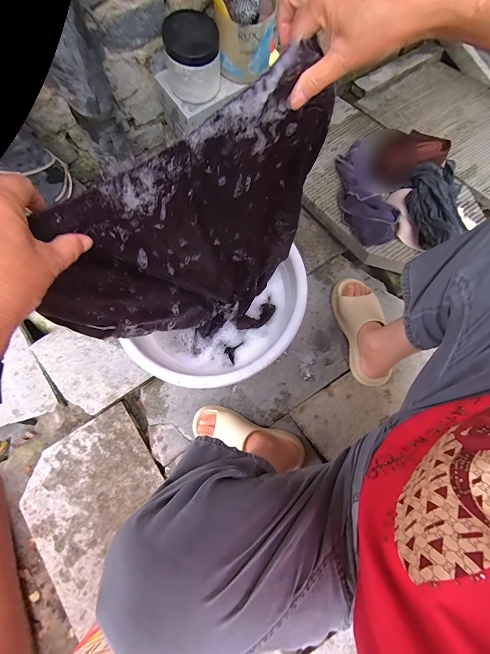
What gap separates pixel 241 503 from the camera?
28.7 cm

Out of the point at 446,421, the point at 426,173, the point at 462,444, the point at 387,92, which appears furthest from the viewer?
the point at 387,92

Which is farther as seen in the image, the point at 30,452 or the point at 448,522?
the point at 30,452

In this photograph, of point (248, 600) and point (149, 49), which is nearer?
point (248, 600)

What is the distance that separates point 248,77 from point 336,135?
35.0 cm

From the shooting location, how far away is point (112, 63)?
0.49 metres

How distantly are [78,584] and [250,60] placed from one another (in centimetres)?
104.7

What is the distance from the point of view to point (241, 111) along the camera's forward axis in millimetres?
266

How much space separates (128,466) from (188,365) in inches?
10.84

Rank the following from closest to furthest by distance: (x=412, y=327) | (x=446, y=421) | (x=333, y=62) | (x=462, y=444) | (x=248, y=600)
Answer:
(x=462, y=444) → (x=248, y=600) → (x=333, y=62) → (x=446, y=421) → (x=412, y=327)

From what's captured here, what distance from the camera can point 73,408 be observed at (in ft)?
2.31

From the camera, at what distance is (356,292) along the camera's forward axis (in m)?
0.69

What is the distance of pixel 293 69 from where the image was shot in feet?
0.89

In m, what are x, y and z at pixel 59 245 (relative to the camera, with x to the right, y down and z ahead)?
(-0.144, -0.064, 0.230)

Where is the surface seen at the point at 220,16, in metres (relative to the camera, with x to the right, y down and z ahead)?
(-0.037, -0.476, 0.452)

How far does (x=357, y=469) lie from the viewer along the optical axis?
380mm

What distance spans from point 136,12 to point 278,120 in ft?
1.20

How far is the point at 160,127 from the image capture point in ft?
2.08

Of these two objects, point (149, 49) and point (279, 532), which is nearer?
point (279, 532)

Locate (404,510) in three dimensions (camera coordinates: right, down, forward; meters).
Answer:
(0.111, 0.128, 0.205)

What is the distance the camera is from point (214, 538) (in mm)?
245

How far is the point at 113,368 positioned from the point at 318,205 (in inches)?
24.74

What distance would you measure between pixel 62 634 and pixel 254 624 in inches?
26.14
